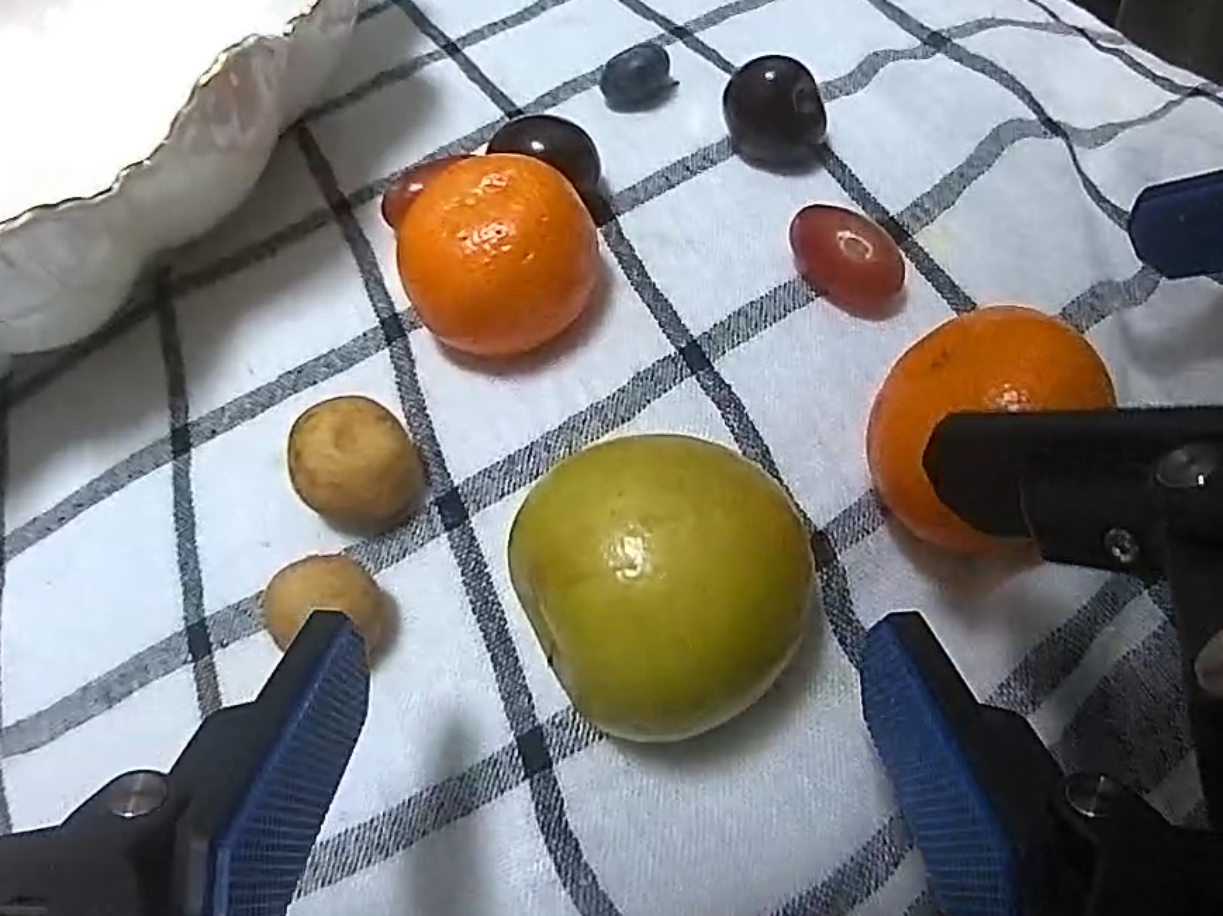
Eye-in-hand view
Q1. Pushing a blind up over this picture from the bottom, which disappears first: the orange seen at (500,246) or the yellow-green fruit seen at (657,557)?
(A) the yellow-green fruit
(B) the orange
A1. A

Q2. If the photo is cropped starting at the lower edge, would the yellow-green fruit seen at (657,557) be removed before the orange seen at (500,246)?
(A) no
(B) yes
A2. B

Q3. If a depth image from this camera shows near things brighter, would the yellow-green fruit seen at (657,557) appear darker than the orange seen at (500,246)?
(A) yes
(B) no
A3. B

